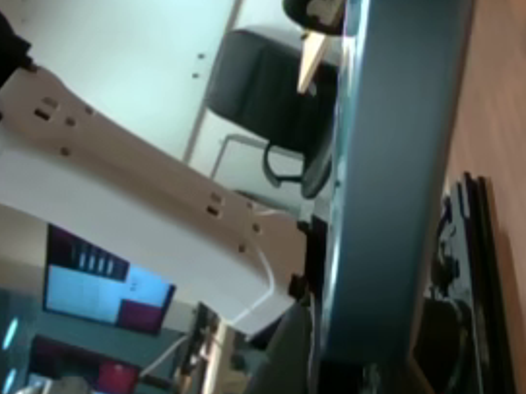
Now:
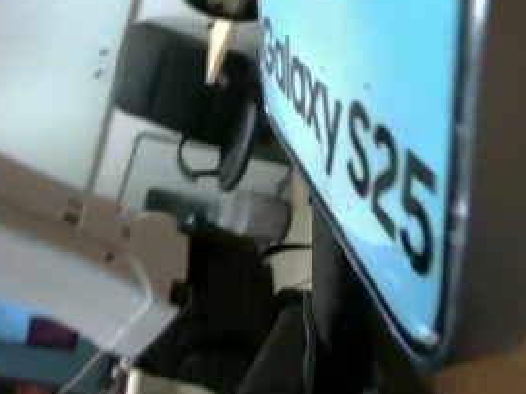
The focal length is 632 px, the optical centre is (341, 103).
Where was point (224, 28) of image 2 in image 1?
[318, 39]
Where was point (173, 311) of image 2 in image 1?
[291, 302]
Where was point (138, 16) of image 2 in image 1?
[237, 23]
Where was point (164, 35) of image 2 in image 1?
[260, 43]
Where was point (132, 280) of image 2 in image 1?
[260, 270]
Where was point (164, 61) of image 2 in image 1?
[257, 67]
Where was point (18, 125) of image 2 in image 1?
[119, 119]
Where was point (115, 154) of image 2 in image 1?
[203, 153]
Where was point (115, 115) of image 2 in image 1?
[207, 116]
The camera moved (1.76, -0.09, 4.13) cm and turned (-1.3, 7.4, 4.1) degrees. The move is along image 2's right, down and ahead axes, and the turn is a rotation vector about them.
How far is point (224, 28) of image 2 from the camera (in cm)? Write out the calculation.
Same point in image 1: (318, 39)
Lens distortion: small
Corrected for the turn = (318, 39) rotated by (1.3, -7.4, -4.1) degrees = (230, 28)
Shift in x = 230 - 224 = 6 px, too small to triangulate
Depth ~ 236.1 cm
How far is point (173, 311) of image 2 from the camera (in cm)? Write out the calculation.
Same point in image 1: (291, 302)
Lens distortion: small
Corrected for the turn = (291, 302) rotated by (1.3, -7.4, -4.1) degrees = (222, 296)
Shift in x = 222 - 173 = 49 px
Pixels from centre = 222 - 341 = -119 px
Depth = (focal length * move right - pixels from centre * move ahead) / shift = (632 * 1.76 - (-119) * 4.13) / 49 = (1112.32 - (-491.47)) / 49 = 1603.79 / 49 = 32.7 cm
